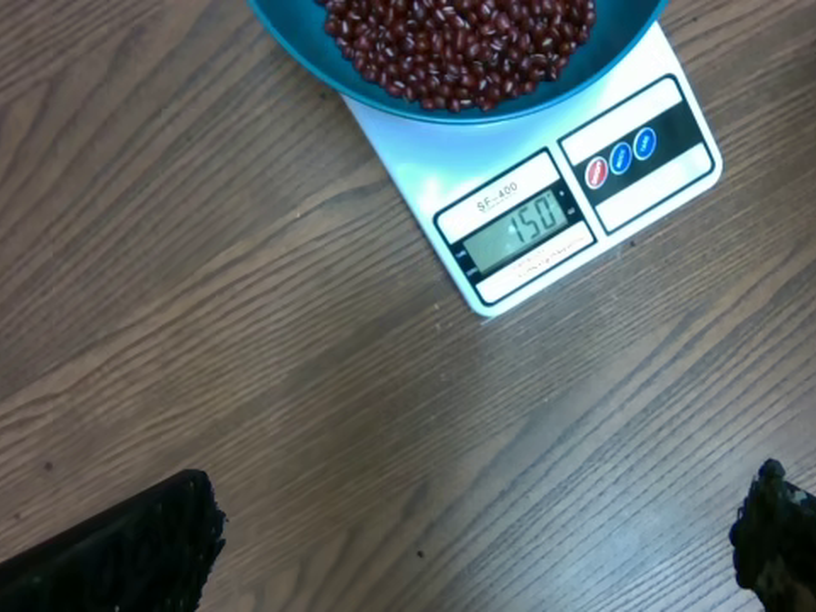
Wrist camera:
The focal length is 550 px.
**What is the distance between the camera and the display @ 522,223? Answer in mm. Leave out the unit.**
285

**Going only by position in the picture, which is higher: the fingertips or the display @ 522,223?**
The display @ 522,223.

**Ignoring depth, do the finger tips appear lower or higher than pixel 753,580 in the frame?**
Higher.

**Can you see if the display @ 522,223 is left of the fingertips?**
No.

